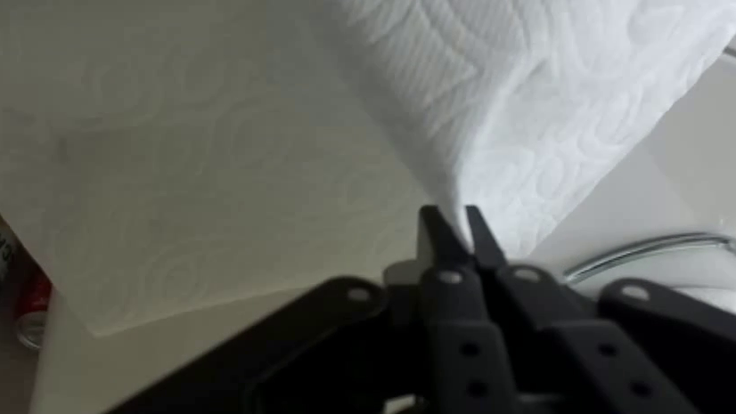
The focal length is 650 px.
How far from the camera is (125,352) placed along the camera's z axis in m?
0.25

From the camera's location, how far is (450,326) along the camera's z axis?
0.10 m

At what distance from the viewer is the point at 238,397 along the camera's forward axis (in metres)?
0.09

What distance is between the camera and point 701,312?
0.12 m

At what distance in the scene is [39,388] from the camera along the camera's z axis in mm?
270

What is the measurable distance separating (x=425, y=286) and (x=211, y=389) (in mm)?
48

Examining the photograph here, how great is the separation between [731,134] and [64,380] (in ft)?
0.87

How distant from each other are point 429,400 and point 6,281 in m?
0.55

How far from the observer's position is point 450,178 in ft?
0.52

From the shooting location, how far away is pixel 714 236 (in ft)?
0.80

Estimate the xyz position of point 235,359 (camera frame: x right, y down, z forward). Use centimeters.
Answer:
(-2.1, 2.4, 10.2)

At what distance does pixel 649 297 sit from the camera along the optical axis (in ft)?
0.40

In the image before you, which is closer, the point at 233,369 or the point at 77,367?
the point at 233,369

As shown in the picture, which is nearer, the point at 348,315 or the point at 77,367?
the point at 348,315

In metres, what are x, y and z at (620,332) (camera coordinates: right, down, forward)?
(0.039, 0.019, 0.105)

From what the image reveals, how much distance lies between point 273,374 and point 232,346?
11 millimetres
